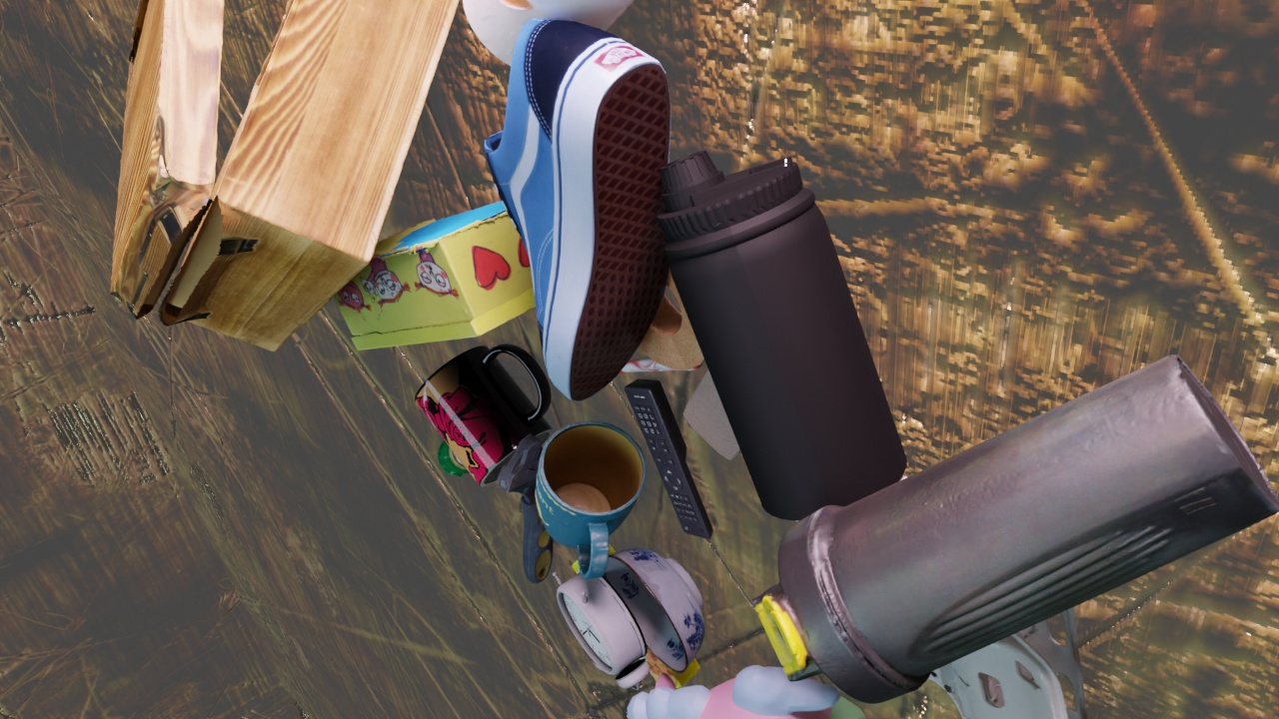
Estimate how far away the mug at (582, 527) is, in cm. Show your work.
Edges: (590, 422), (590, 578)
True span across the line of sight ≈ 12.8 cm
Span in the image = 578 - 422 = 156 px
Focal length ≈ 920 px
Distance from the camera = focal length * true span / span in the image = 920 * 12.8 / 156 = 75.5 cm
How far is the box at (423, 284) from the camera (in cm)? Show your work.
Edges: (340, 311), (528, 257)
True span across the line of sight ≈ 15.0 cm
Span in the image = sqrt((528 - 340)^2 + (311 - 257)^2) = 196 px
Distance from the camera = focal length * true span / span in the image = 920 * 15.0 / 196 = 70.4 cm
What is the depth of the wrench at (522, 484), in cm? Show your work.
Edges: (524, 436), (534, 583)
True span across the line of sight ≈ 14.1 cm
Span in the image = sqrt((534 - 524)^2 + (583 - 436)^2) = 147 px
Distance from the camera = focal length * true span / span in the image = 920 * 14.1 / 147 = 88.2 cm
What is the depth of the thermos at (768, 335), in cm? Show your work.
Edges: (705, 151), (826, 505)
True span across the line of sight ≈ 20.4 cm
Span in the image = sqrt((826 - 705)^2 + (505 - 151)^2) = 374 px
Distance from the camera = focal length * true span / span in the image = 920 * 20.4 / 374 = 50.2 cm
